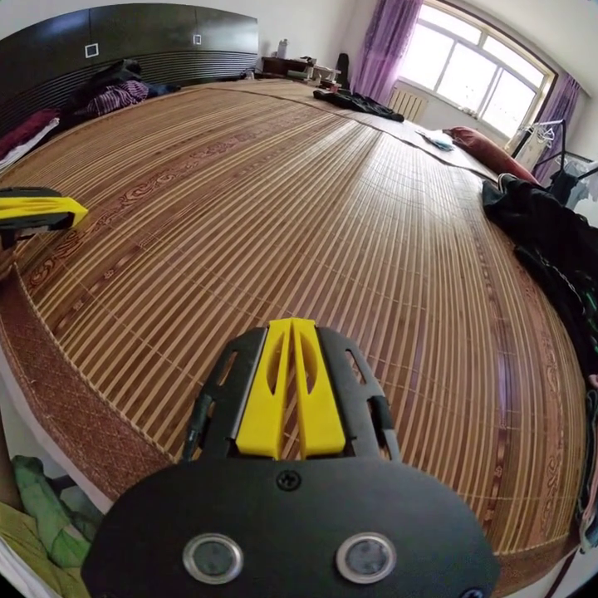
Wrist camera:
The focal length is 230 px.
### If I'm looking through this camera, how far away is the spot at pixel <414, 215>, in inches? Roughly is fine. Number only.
16

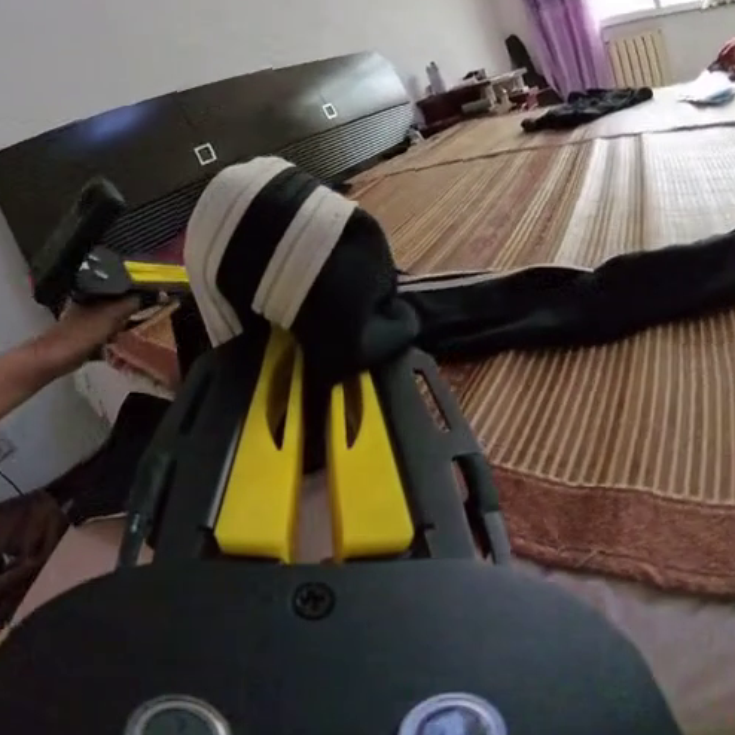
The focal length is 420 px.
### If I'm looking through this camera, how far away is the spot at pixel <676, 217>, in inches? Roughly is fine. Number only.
22

